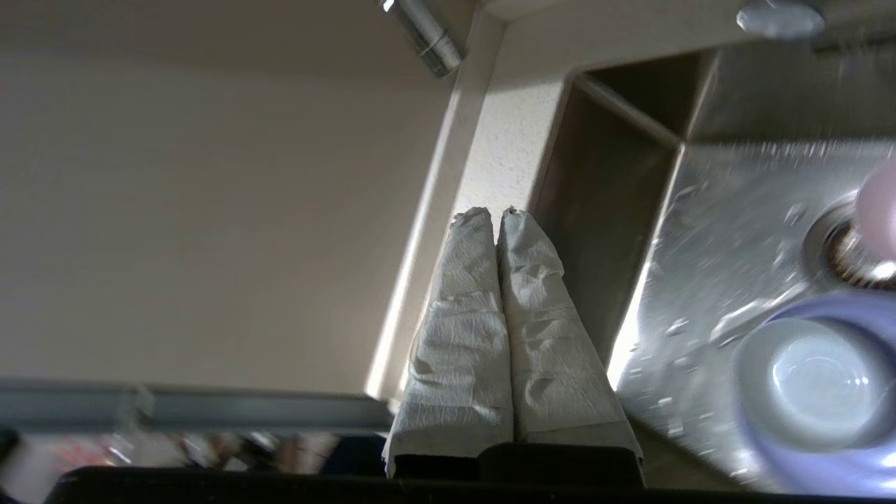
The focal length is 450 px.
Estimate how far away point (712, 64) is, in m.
0.397
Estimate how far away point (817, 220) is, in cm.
46.3
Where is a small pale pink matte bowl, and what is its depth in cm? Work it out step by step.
Pixel: (876, 201)
Opposite edges: (875, 172), (875, 253)
Apparent span = 253 - 172 = 81 px
Real span ~ 7.4 cm
Depth = focal length * real span / apparent span = 450 * 7.4 / 81 = 41.1 cm
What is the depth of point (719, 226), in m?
0.546
